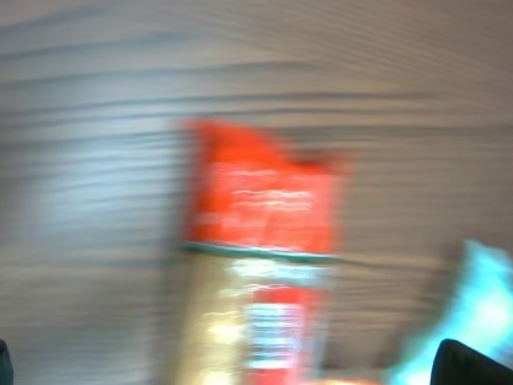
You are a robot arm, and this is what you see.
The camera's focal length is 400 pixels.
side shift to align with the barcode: 3.1cm to the right
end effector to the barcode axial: 8.8cm
